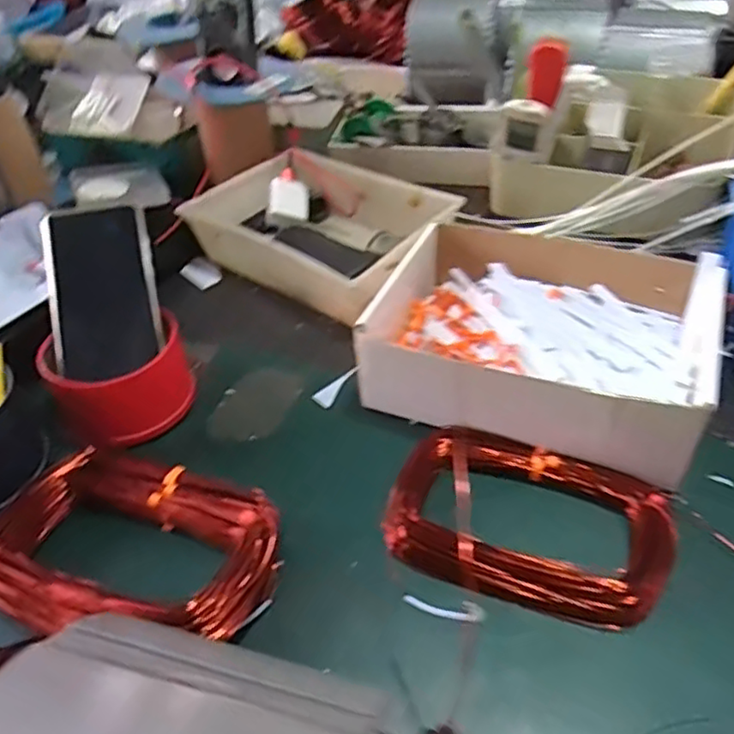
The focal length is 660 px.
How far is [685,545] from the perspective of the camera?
406mm

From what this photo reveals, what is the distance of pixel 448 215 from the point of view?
64.3cm

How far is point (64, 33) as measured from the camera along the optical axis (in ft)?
3.960

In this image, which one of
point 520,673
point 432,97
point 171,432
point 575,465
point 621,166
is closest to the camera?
point 520,673

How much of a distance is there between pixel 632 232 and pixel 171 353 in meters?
0.455

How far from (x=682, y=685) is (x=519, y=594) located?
97mm

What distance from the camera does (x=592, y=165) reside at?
0.681 meters

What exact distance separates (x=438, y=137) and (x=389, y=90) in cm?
29.1

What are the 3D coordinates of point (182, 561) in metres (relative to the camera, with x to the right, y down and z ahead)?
(-0.128, 0.135, 0.457)

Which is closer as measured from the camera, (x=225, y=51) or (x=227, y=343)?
(x=227, y=343)

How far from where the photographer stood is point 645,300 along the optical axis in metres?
0.551

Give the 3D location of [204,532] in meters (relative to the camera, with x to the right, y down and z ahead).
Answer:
(-0.114, 0.116, 0.461)

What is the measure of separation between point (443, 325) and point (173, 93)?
509 mm

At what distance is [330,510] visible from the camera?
457mm

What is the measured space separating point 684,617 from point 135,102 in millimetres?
817

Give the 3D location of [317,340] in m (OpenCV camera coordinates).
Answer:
(-0.045, -0.024, 0.601)

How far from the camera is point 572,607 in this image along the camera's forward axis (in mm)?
396

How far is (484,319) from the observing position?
20.84 inches

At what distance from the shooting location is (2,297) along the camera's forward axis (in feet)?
2.020

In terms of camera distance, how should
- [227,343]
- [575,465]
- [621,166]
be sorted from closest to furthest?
[575,465] → [227,343] → [621,166]

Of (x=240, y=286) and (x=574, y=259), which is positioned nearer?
(x=574, y=259)

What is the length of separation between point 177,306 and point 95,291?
0.403 feet

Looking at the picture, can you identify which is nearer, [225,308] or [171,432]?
[171,432]
